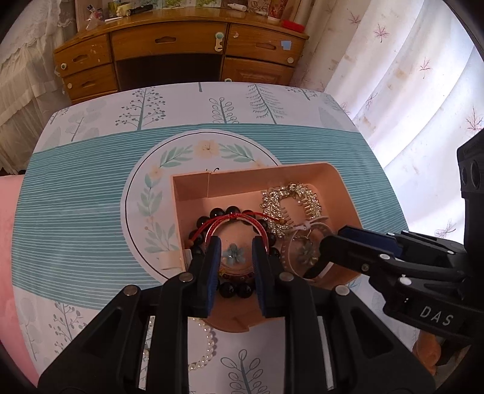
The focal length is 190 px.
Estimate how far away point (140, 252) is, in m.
0.159
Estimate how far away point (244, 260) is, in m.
0.169
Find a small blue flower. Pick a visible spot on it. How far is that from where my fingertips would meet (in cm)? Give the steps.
Where the fingertips would meet: pixel (237, 239), depth ~ 13.1 cm
Small blue flower: pixel (234, 255), depth ~ 17.1 cm
Ahead = object depth - fingertip depth = 17.1 - 13.1 = 4.0 cm
Right of the fingertips ~ -0.2 cm
Down from the fingertips ~ 2.7 cm
Straight-line distance = sqrt(ahead**2 + right**2 + down**2) = sqrt(4.0**2 + (-0.2)**2 + 2.7**2) = 4.8 cm
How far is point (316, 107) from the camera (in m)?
0.334
